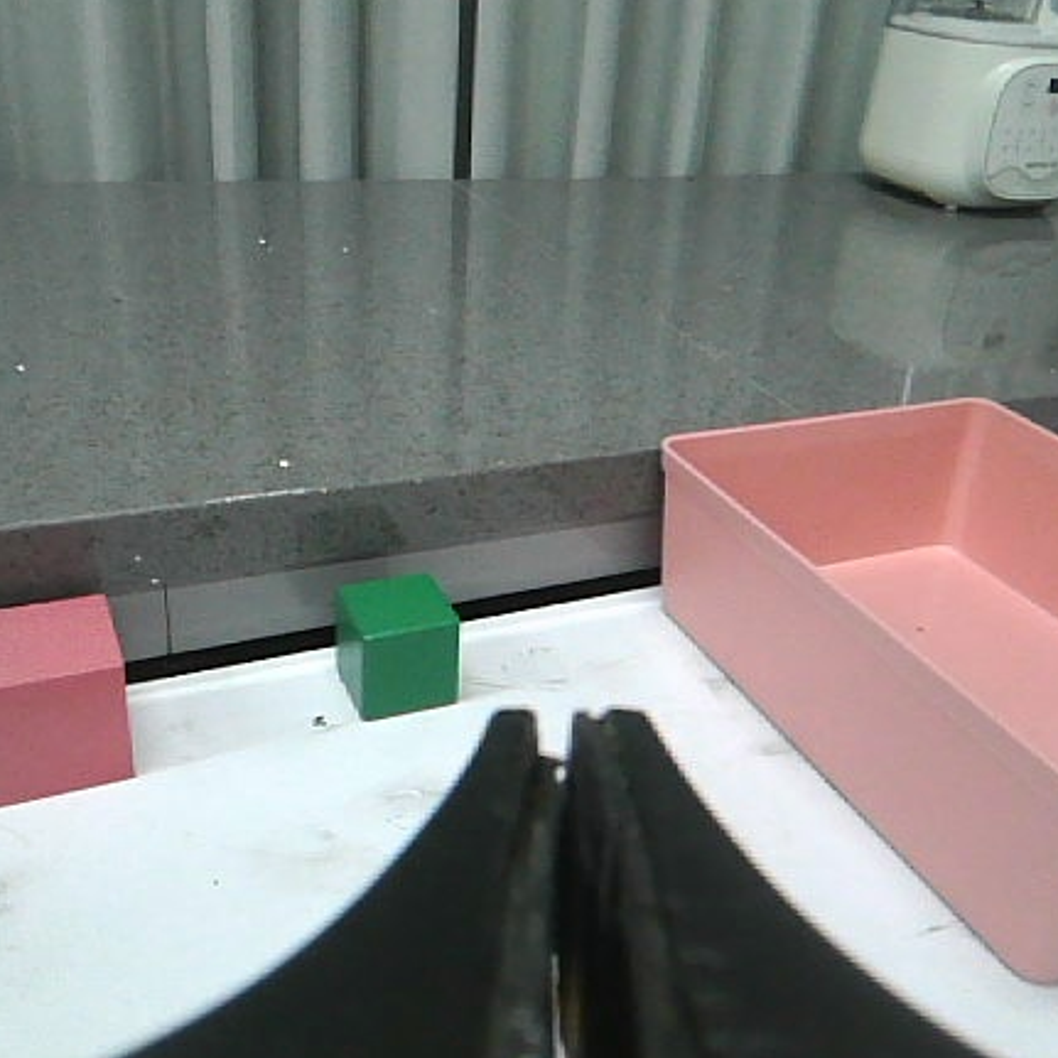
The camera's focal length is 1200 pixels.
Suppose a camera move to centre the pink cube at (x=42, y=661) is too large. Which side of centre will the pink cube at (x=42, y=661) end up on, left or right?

right

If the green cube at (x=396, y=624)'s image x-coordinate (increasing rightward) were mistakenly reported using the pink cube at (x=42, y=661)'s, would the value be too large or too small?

too small

